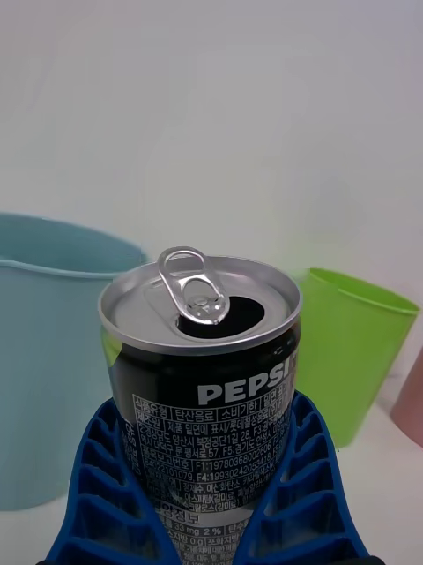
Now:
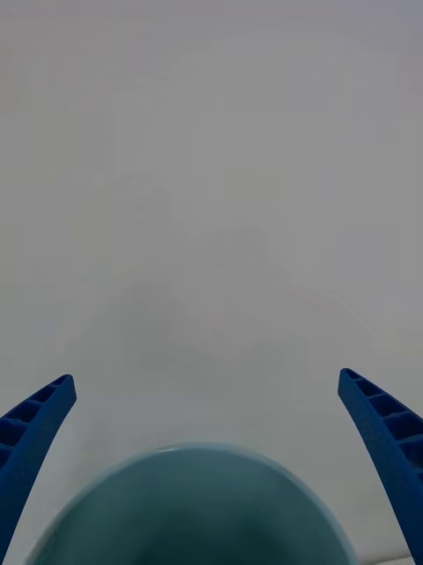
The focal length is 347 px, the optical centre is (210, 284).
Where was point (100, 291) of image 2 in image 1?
[25, 108]
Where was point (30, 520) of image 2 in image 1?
out of view
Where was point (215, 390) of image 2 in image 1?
[90, 210]
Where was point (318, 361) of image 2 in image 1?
[161, 211]
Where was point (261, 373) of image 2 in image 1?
[123, 208]
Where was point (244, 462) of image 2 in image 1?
[101, 238]
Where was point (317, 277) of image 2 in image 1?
[171, 153]
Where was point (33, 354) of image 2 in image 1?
out of view
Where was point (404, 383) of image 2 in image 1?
[211, 245]
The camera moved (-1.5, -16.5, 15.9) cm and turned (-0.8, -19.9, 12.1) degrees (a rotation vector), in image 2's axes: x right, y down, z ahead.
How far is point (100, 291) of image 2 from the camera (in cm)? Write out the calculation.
In image 1: (25, 108)
Lens distortion: small
With the camera's turn undone = (25, 108) rotated by (0.8, 19.9, -12.1) degrees = (131, 150)
Shift in y = 150 - 291 = -141 px
Pixels from centre = 150 - 284 = -134 px
Depth = (focal length * move down - pixels from centre * move ahead) / shift = (347 * (-16.5) - (-134) * 15.9) / (-141) = (-5725.5 - (-2130.6)) / (-141) = -3594.9 / (-141) = 25.5 cm
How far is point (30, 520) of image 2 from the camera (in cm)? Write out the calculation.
In image 1: out of view, so can't triangulate
Depth by eye ≈ 29.8 cm
